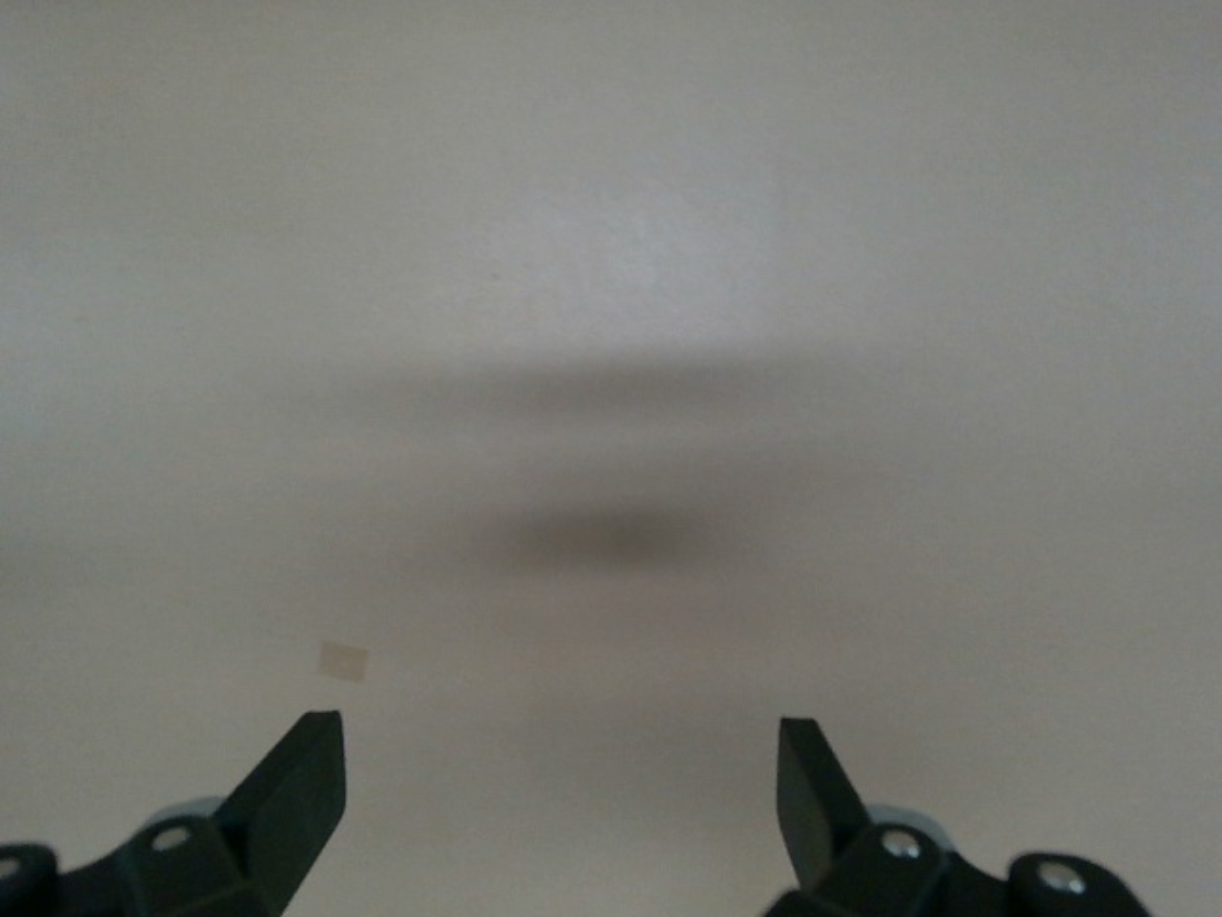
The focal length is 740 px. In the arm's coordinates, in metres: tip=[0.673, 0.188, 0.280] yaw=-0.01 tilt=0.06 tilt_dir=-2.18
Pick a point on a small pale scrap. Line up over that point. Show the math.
Small pale scrap: pixel (340, 660)
Spot straight below the gripper: (610, 482)
Gap right in the picture ≈ -0.171 m
Gap up in the picture ≈ -0.114 m
Picture right, in the arm's axes = (cos(yaw), sin(yaw)) = (cos(-0.01), sin(-0.01)) = (1.000, -0.010)
Picture up, in the arm's axes = (-sin(yaw), cos(yaw)) = (0.010, 1.000)
Move = gap right × picture right + gap up × picture up = -0.171 × (1.000, -0.010) + (-0.114) × (0.010, 1.000) = (-0.172, -0.112) m
Goal = tip + move = (0.673, 0.188) + (-0.172, -0.112) = (0.501, 0.076) m
Length of the move = √((-0.172)² + (-0.112)²) = 0.205 m
Already lined up (within 0.02 m)? 0.205 ≥ 0.02, so no
